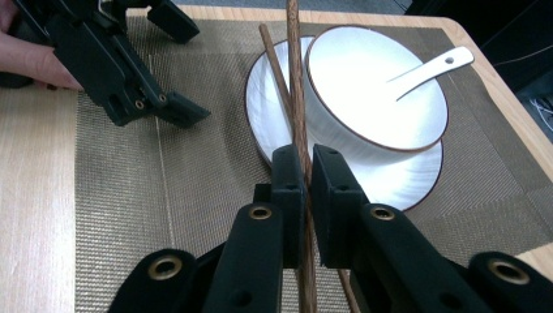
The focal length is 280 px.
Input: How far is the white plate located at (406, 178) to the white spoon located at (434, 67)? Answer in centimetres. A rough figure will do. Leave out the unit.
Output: 9
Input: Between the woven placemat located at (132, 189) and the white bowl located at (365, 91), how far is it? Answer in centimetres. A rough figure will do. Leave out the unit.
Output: 19
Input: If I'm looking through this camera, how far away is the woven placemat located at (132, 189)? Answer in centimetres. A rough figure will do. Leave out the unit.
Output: 20
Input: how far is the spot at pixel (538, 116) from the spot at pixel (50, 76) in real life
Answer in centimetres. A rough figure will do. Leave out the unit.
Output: 192
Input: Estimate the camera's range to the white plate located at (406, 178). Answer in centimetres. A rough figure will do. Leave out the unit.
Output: 24
